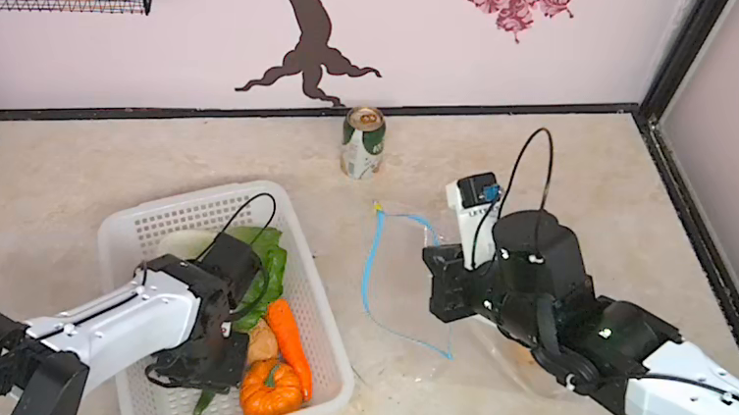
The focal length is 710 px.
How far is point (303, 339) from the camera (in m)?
0.934
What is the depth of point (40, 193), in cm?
114.3
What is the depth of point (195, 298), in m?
0.652
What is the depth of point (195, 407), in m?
0.884
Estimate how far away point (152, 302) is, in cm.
61.5
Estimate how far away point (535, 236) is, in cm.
57.7
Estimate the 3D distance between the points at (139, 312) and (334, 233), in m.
0.523
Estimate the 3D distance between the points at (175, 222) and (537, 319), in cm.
54.8
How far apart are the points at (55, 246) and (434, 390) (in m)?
0.590
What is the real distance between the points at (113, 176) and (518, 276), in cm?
73.2
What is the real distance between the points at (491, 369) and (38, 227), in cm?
69.4
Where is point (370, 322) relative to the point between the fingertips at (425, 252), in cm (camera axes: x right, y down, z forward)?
-6.1, 8.2, 1.3
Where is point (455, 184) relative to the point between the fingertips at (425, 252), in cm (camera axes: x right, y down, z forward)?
1.2, -7.8, -9.6
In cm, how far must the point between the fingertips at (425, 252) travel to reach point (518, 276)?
20.4
